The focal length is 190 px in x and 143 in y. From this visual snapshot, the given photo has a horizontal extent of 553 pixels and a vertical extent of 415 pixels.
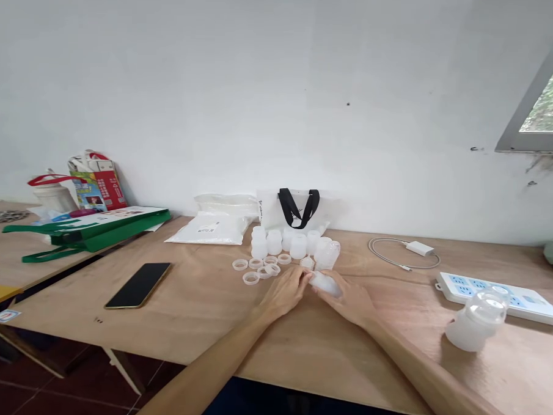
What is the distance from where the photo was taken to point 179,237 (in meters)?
0.71

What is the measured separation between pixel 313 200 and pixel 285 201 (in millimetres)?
91

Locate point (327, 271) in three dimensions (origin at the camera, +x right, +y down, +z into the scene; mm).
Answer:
(118, 194, 448)

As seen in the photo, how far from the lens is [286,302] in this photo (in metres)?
0.40

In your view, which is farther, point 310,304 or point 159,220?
point 159,220

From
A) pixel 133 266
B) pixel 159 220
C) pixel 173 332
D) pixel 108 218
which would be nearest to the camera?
pixel 173 332

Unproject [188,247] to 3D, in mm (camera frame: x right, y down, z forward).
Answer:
(-305, 182, 680)

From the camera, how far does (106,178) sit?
841 mm

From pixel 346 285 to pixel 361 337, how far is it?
12.9 cm

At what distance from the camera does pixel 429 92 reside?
56.5 cm

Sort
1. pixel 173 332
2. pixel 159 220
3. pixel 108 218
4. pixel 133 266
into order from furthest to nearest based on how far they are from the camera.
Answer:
pixel 159 220
pixel 108 218
pixel 133 266
pixel 173 332

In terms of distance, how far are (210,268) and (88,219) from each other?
1.737ft

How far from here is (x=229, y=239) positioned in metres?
0.67

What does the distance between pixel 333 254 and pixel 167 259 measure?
1.667 ft

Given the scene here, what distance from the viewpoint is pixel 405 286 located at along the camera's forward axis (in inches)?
20.00

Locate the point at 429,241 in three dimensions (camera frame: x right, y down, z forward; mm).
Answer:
(588, 170, 742)

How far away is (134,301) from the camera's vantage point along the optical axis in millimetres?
455

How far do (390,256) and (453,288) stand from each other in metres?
0.19

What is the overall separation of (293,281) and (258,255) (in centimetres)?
21.9

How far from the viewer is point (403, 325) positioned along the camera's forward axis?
399mm

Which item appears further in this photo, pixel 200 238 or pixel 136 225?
pixel 136 225

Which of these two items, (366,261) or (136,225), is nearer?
(366,261)

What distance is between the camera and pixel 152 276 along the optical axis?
1.748 feet
